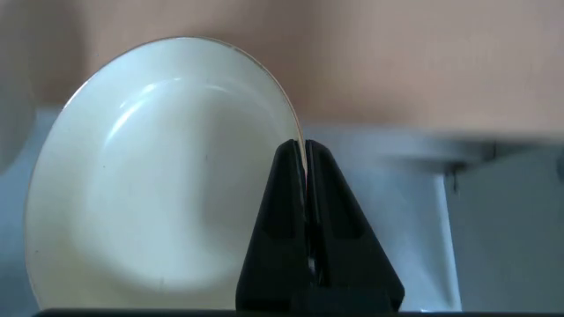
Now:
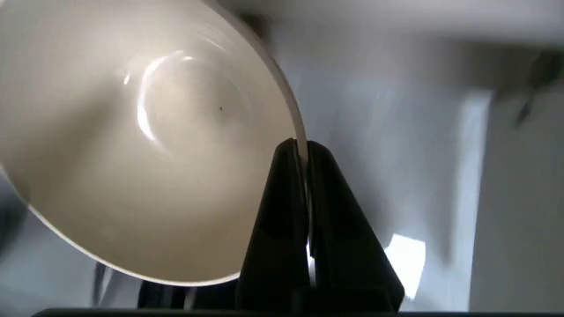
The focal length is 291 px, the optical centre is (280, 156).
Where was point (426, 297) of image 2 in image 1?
out of view
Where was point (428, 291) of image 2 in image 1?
out of view
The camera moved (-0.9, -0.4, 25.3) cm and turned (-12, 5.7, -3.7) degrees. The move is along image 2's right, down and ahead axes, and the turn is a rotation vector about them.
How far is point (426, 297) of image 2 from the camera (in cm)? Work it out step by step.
In image 1: out of view, so can't triangulate
Depth by eye ≈ 59.6 cm
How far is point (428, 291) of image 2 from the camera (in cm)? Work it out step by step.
In image 1: out of view, so can't triangulate
Depth by eye ≈ 59.4 cm
